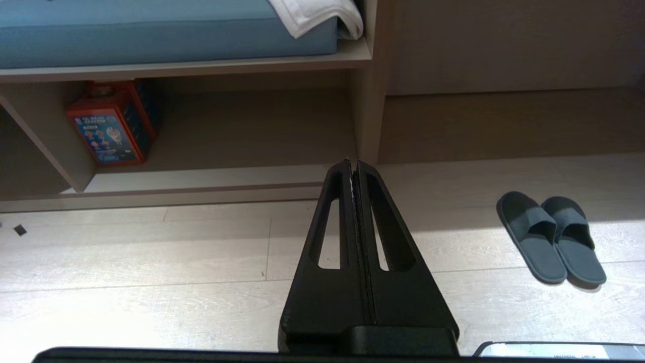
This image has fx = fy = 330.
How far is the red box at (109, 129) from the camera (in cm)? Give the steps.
Real size ≈ 19.9 cm
Opposite edges: (94, 97), (126, 164)
Size in the image = sqrt((126 - 94)^2 + (164 - 97)^2) = 74 px
Depth = focal length * real size / size in the image = 330 * 19.9 / 74 = 88.7 cm
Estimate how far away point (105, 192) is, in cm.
90.8
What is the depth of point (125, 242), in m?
0.876
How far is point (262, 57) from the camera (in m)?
0.677
